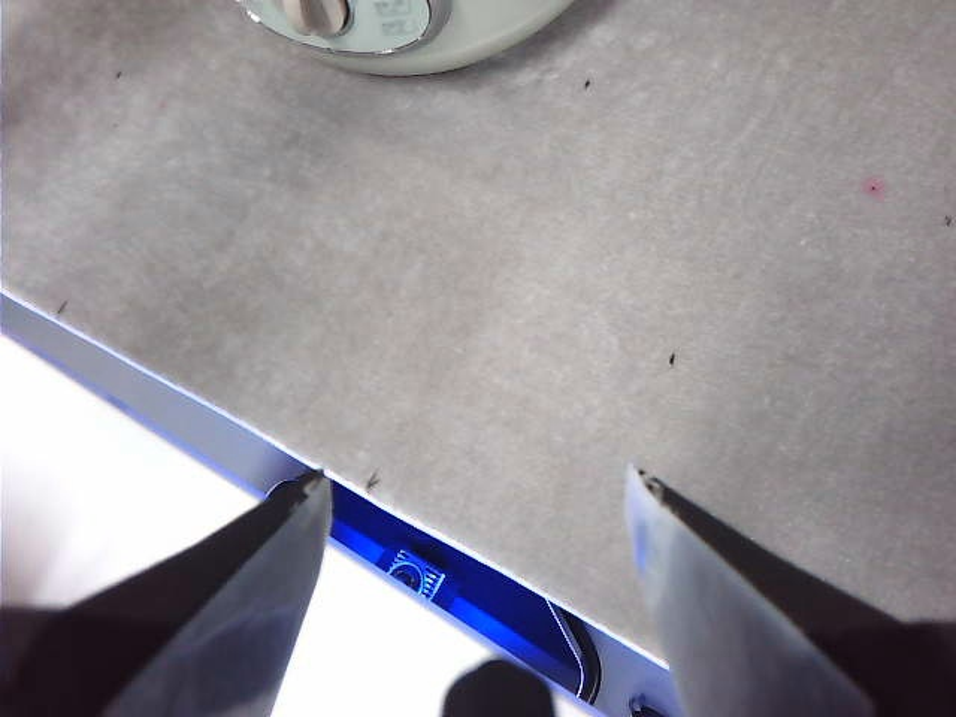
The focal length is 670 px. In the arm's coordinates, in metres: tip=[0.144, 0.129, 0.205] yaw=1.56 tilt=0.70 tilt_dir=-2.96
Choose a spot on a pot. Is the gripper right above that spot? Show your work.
Pot: pixel (493, 36)
Going straight down, the gripper lands at: (549, 537)
Error right in the image ≈ -0.022 m
Error up in the image ≈ 0.251 m
Image right, in the arm's axes = (cos(yaw), sin(yaw)) = (cos(1.56), sin(1.56)) = (0.011, 1.000)
Image up, in the arm's axes = (-sin(yaw), cos(yaw)) = (-1.000, 0.011)
Move = error right * image right + error up * image up = -0.022 * (0.011, 1.000) + 0.251 * (-1.000, 0.011) = (-0.251, -0.019) m
New position = tip + move = (0.144, 0.129) + (-0.251, -0.019) = (-0.107, 0.110) m
Length of the move = sqrt((-0.251)^2 + (-0.019)^2) = 0.252 m
Lined up (within 0.02 m)? 0.252 >= 0.02, so no
